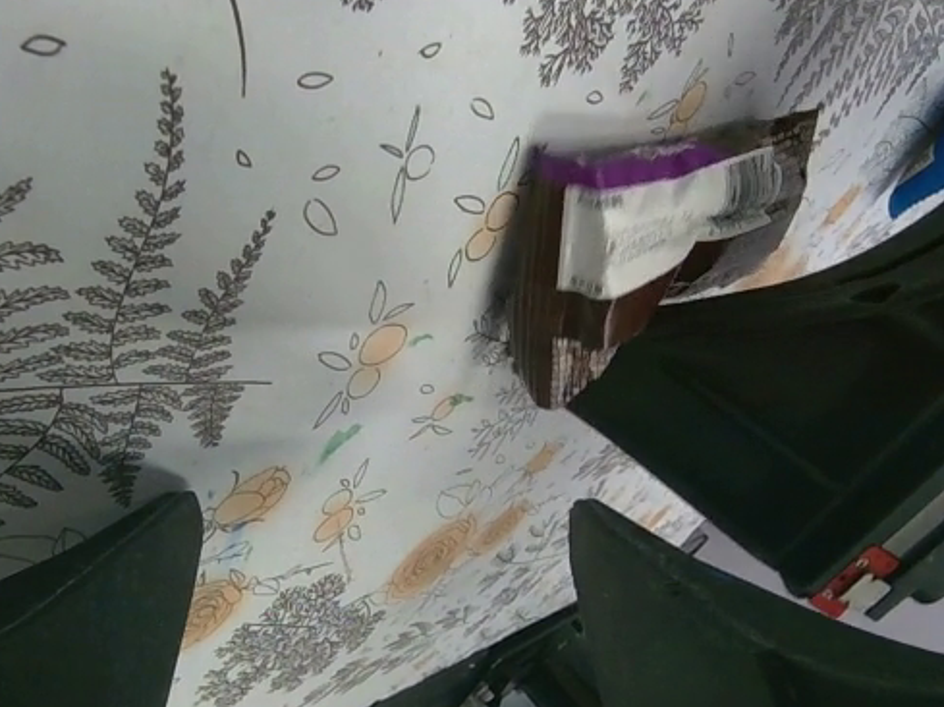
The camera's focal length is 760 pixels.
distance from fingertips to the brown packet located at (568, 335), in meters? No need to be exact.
0.06 m
